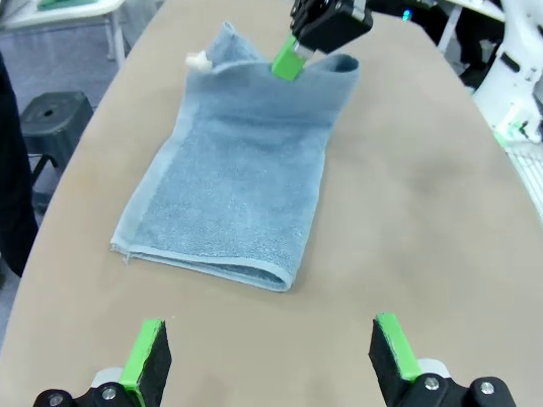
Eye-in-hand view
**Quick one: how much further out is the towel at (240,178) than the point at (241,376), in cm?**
12.5 centimeters

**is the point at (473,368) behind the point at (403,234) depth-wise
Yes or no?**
no

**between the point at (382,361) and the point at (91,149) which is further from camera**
the point at (91,149)

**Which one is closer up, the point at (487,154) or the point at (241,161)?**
the point at (241,161)

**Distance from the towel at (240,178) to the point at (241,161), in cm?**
2.7 centimeters

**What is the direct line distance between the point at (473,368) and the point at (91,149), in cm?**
46.6 centimeters

